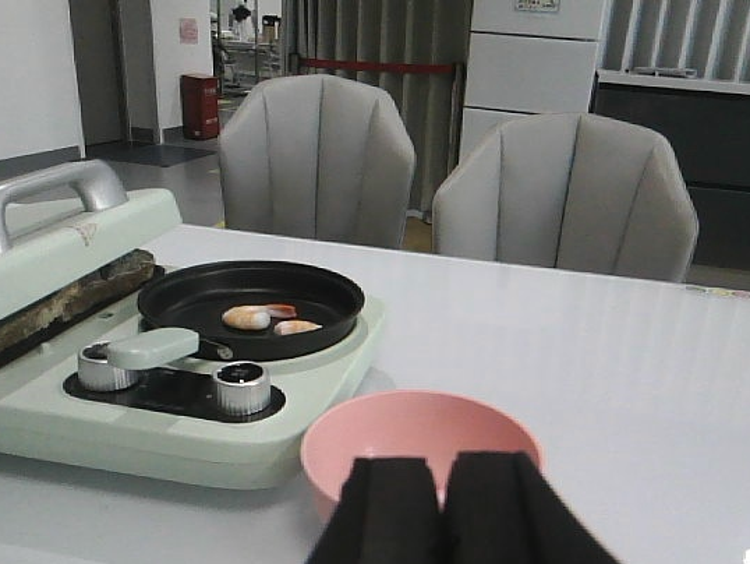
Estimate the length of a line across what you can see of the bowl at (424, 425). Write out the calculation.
True span ≈ 13.4 cm
Opposite edges: (303, 463), (527, 431)
Apparent span = √((527 − 303)² + (463 − 431)²) = 226 px
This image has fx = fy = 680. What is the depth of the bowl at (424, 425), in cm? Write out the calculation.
Depth = focal length × true span ÷ apparent span = 680 × 13.4 ÷ 226 = 40.3 cm
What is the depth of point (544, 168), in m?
1.342
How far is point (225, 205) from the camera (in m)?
1.729
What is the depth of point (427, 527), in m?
0.092
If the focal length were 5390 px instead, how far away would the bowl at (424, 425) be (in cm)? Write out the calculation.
Depth = focal length × true span ÷ apparent span = 5390 × 13.4 ÷ 226 = 319.6 cm
